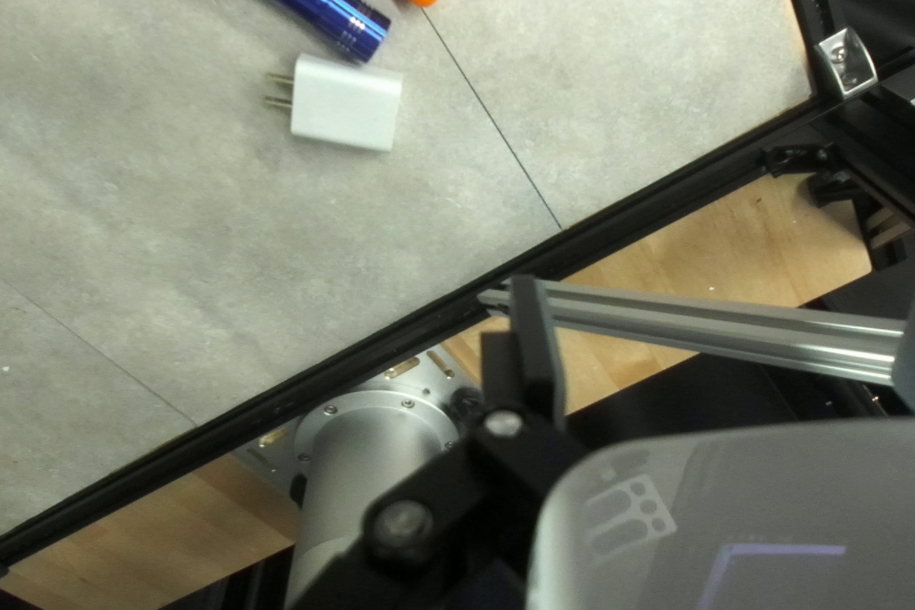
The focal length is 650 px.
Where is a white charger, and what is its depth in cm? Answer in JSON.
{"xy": [342, 104], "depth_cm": 32.5}
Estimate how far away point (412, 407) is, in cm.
48.3
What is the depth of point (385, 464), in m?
0.428
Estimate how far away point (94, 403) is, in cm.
45.7
